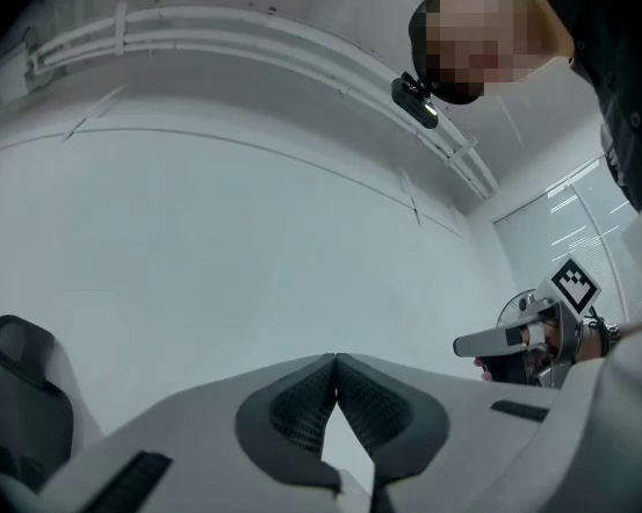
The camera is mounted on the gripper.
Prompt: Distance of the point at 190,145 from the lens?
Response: Around 66.2 centimetres.

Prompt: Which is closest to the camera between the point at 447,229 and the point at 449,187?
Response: The point at 447,229.

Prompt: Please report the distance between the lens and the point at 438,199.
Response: Around 159.2 centimetres.

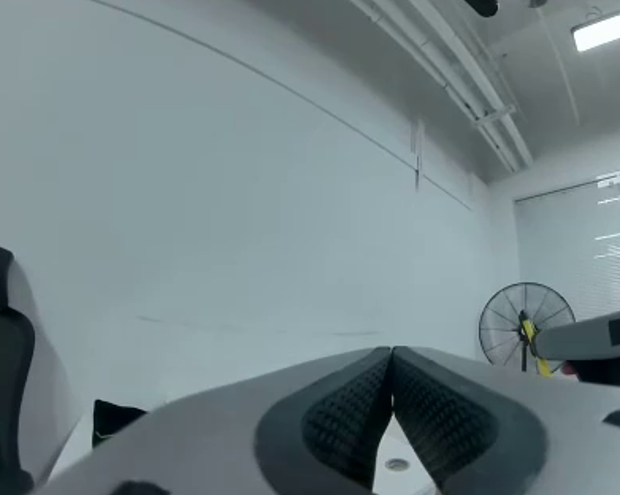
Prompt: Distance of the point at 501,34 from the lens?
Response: Around 119.4 centimetres.

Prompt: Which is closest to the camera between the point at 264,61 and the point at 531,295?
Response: The point at 264,61.

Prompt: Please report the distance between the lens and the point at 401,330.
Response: Around 122.9 centimetres.

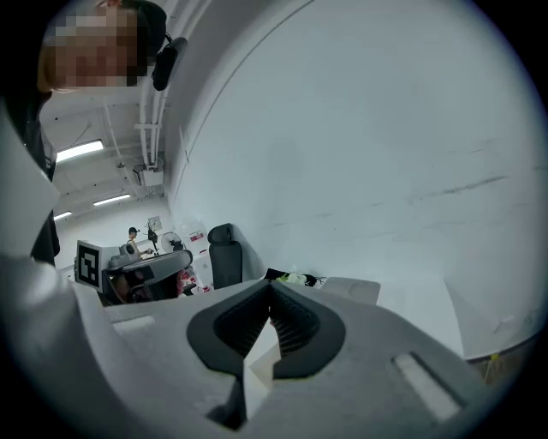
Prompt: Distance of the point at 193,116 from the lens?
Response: Around 109.8 centimetres.

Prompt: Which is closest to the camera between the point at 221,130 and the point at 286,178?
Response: The point at 286,178.

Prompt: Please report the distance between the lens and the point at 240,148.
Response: Around 74.1 centimetres.

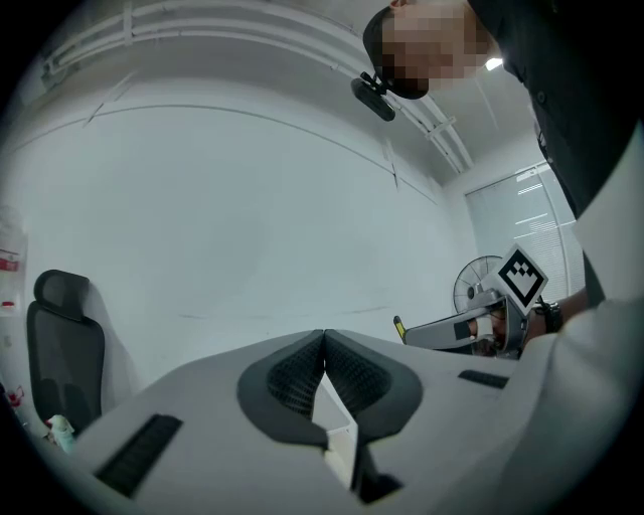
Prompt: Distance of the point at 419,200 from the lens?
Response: Around 134.4 centimetres.

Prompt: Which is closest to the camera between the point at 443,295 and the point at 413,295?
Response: The point at 413,295.

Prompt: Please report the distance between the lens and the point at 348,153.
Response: Around 95.3 centimetres.

